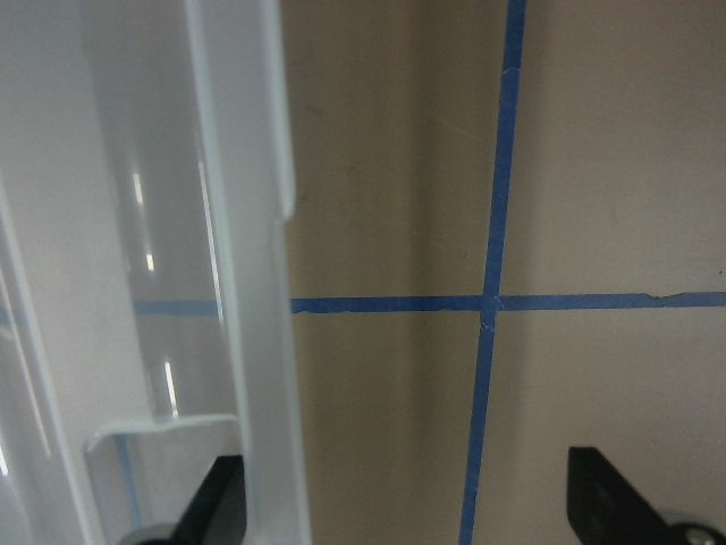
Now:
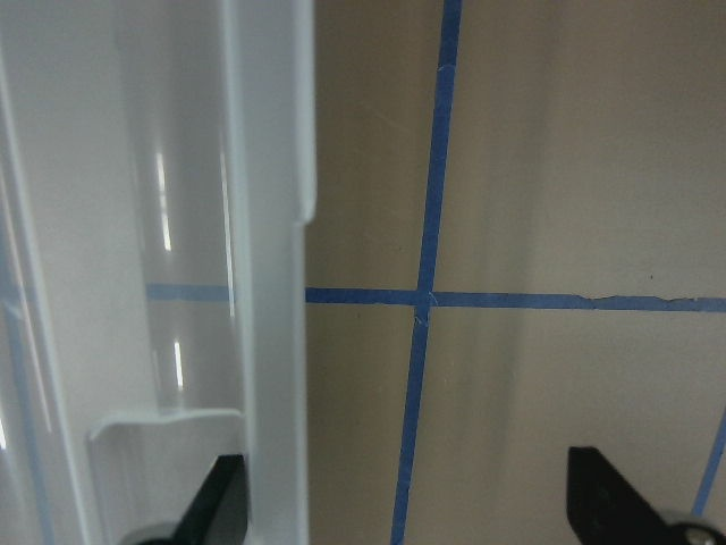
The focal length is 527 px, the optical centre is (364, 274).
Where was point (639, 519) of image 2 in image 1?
on the gripper
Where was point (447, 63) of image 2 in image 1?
[511, 65]
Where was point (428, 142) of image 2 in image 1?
[493, 146]
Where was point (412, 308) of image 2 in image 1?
[478, 313]
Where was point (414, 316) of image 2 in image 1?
[480, 321]
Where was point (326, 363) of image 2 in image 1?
[392, 372]
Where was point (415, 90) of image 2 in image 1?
[479, 94]
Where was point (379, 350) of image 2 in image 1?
[445, 357]
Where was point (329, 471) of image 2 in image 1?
[396, 480]
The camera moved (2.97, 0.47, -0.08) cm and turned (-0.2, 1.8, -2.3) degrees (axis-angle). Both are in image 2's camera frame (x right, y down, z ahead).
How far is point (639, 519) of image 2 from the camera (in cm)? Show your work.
Same point in image 1: it moves with the camera, so can't triangulate
Estimated depth ~ 11.0 cm
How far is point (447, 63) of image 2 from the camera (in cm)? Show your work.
Same point in image 1: (511, 65)
Lens distortion: small
Corrected for the turn = (511, 65) rotated by (0.2, -1.8, 2.3) degrees = (502, 70)
Parallax in x = 502 - 447 = 55 px
Pixels from centre = 502 - 364 = 138 px
Depth = (focal length * move right - pixels from centre * move ahead) / parallax = (527 * 2.97 - 138 * (-0.08)) / 55 = (1565.19 - (-11.04)) / 55 = 1576.23 / 55 = 28.7 cm
